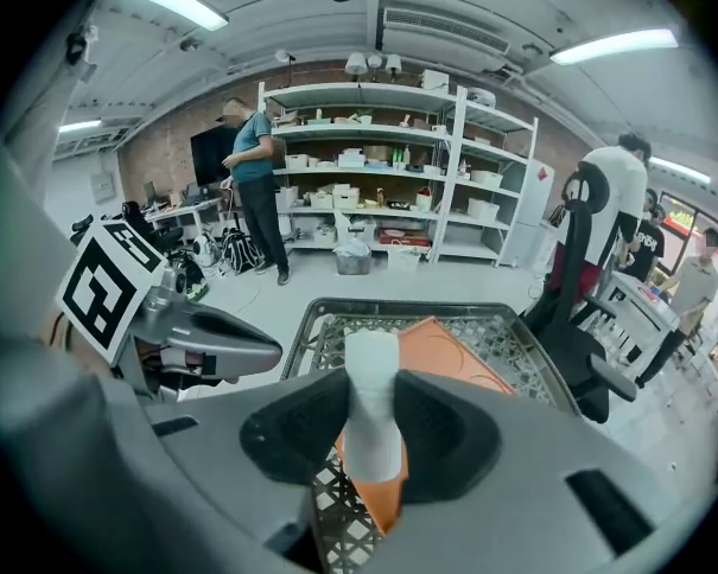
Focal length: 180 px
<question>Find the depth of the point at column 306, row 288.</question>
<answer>168.9 cm</answer>
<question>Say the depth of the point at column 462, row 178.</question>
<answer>158.8 cm</answer>
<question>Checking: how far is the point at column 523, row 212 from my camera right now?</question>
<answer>165.9 cm</answer>
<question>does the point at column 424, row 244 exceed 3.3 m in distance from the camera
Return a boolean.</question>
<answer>false</answer>
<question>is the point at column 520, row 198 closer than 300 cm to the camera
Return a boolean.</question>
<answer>true</answer>
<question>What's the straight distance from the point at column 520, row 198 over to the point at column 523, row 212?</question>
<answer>25.1 cm</answer>
